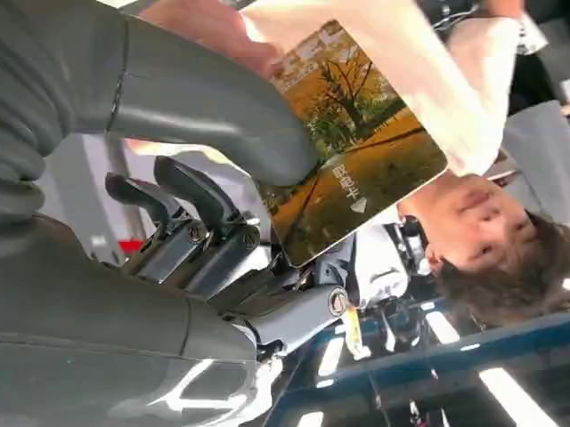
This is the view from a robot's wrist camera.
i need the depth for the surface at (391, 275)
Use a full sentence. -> The range from the camera to the surface at (391, 275) is 189.9 centimeters.
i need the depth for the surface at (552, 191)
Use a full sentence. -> The range from the camera to the surface at (552, 191) is 181.3 centimeters.
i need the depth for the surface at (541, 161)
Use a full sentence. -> The range from the camera to the surface at (541, 161) is 180.8 centimeters.
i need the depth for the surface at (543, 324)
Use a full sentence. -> The range from the camera to the surface at (543, 324) is 360.7 centimeters.
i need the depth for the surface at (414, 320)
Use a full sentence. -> The range from the camera to the surface at (414, 320) is 195.4 centimeters.
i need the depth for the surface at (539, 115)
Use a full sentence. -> The range from the camera to the surface at (539, 115) is 179.1 centimeters.
